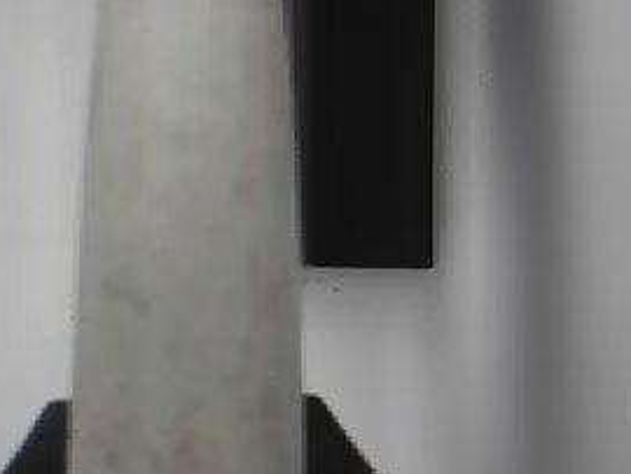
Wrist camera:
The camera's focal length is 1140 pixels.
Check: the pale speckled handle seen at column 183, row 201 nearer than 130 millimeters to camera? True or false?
true

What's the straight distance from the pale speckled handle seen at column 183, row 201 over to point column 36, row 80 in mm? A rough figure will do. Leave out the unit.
225

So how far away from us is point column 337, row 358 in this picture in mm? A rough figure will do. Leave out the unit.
293

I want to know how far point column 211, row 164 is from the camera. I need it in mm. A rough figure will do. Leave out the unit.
85

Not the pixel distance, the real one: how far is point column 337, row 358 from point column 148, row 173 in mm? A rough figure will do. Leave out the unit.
212

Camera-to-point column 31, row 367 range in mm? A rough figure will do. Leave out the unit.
295

